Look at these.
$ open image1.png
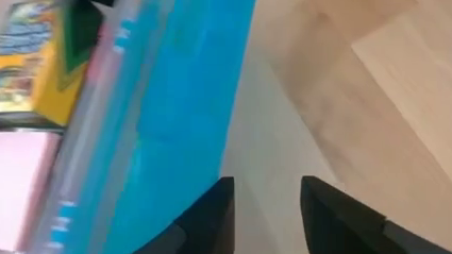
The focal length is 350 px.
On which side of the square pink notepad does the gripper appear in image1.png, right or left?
right
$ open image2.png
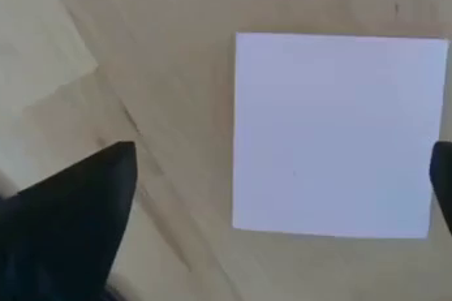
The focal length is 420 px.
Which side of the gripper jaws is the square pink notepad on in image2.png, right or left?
right
